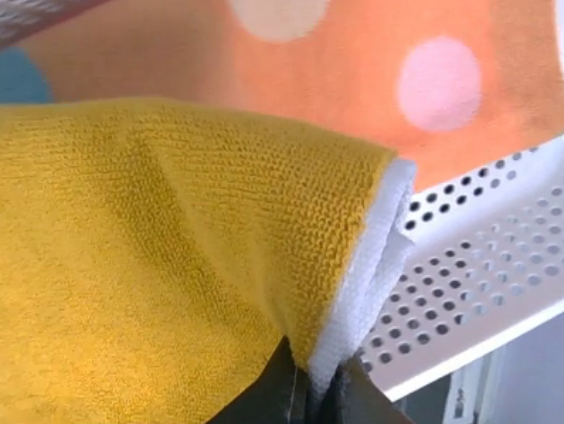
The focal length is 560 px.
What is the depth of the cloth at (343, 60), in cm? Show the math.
Real size ≈ 23.3 cm
Edges: (33, 60), (559, 60)
Apparent size = 559 - 33 = 526 px
Distance = focal length × real size / apparent size = 560 × 23.3 / 526 = 24.8 cm
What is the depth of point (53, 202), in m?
0.149
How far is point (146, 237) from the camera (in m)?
0.152
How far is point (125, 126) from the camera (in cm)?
14.1
